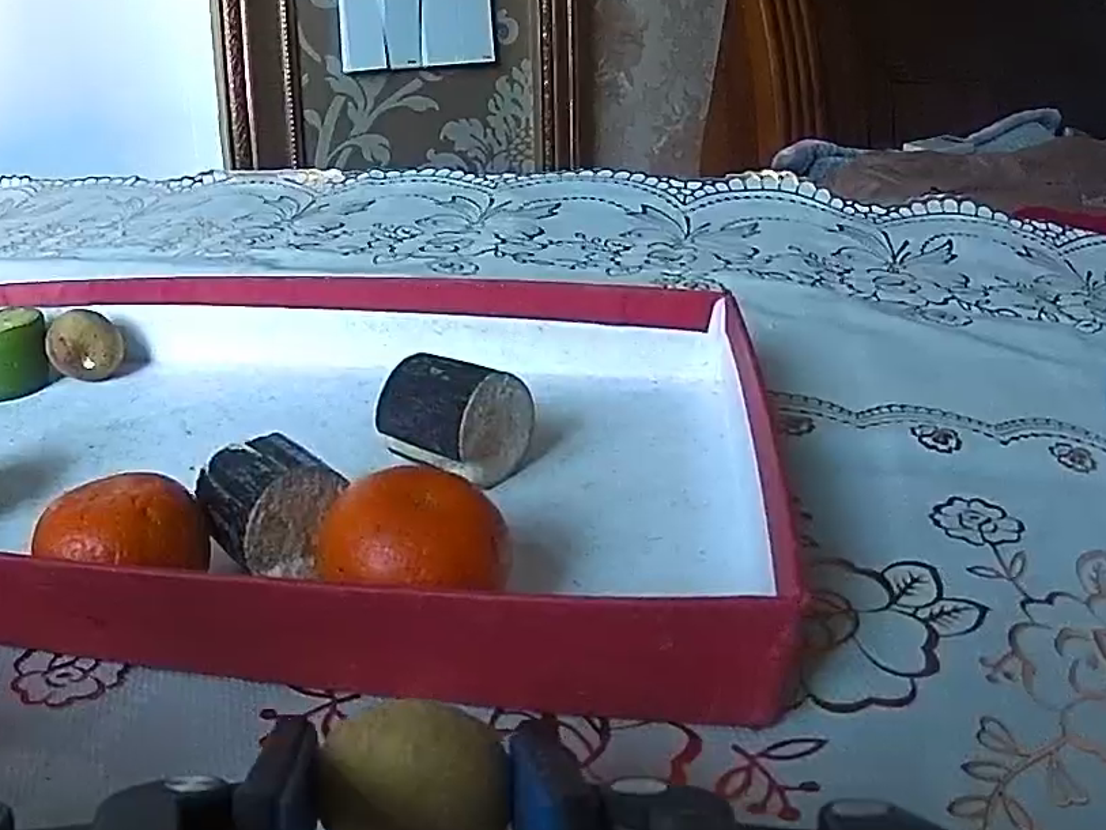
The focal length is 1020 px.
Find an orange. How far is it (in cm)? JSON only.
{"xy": [407, 524], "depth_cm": 21.7}
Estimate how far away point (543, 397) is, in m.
0.343
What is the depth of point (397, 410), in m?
0.288
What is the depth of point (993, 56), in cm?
128.2
